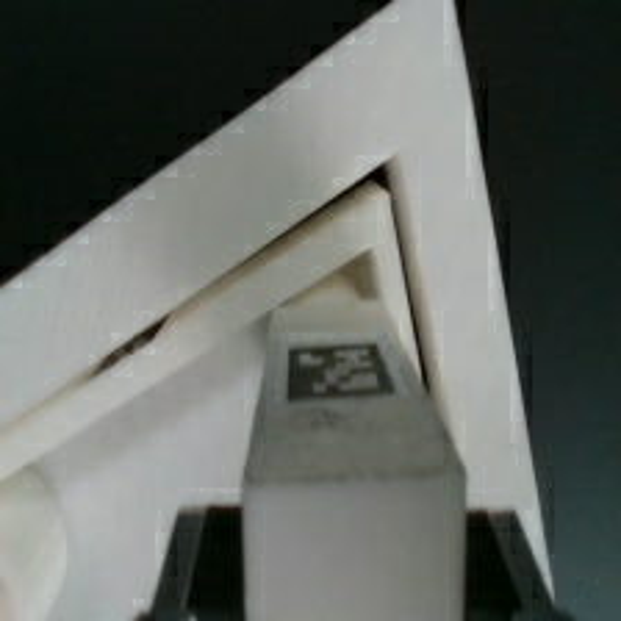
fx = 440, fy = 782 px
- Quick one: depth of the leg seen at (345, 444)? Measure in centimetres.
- ~7 centimetres
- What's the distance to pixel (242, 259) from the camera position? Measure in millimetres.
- ~119 millimetres
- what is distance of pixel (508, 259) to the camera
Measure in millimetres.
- ~146 millimetres
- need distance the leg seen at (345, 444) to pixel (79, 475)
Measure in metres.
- ~0.13 metres
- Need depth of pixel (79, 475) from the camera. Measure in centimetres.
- ~15 centimetres
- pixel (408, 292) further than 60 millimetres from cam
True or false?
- true
